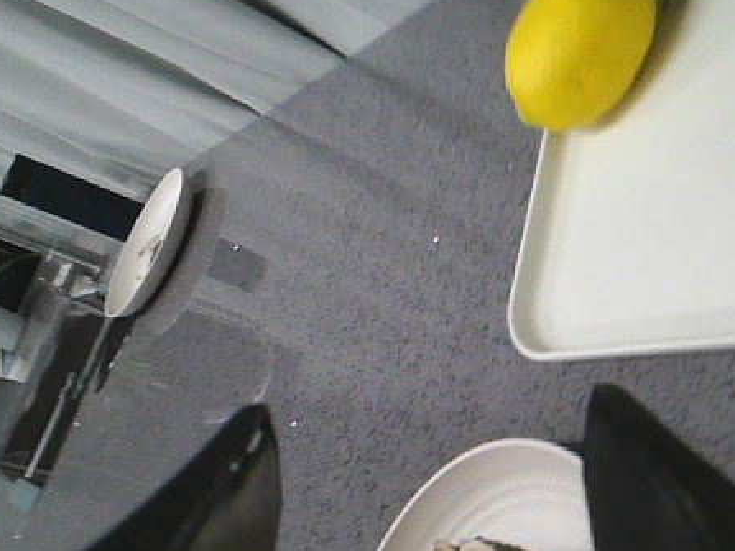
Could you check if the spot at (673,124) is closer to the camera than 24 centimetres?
No
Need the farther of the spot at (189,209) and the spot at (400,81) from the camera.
The spot at (189,209)
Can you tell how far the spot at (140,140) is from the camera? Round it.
117 centimetres
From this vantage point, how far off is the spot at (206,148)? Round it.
110 centimetres
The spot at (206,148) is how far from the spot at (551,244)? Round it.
80 centimetres
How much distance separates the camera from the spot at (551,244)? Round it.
38 centimetres
